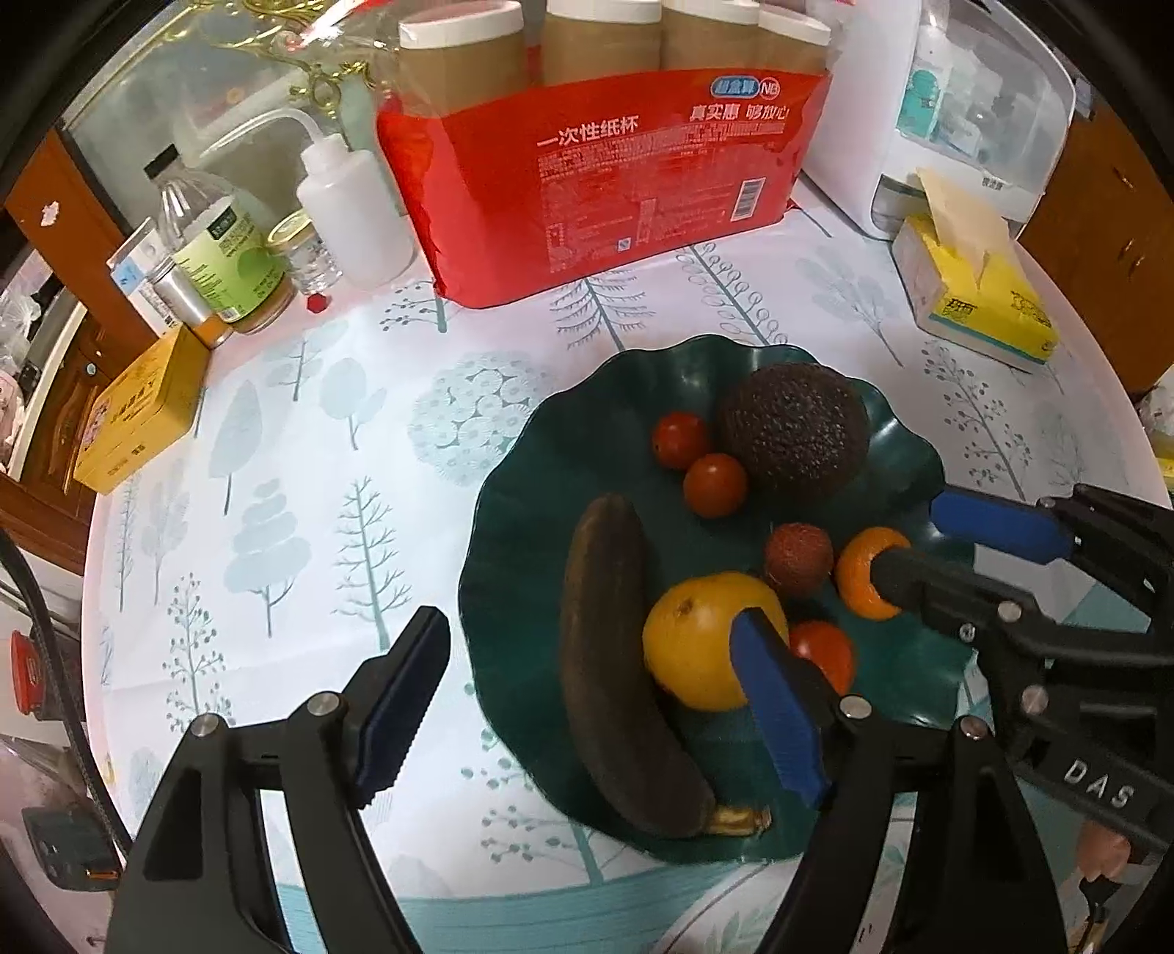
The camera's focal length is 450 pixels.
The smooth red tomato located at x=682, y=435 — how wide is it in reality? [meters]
Somewhere near 0.025 m.
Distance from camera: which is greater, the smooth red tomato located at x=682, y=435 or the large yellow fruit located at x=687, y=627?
I'd go with the smooth red tomato.
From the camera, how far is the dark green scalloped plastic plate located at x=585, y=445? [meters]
Close to 0.208 m.
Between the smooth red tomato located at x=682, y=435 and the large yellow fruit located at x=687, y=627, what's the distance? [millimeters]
I'd say 88 mm.
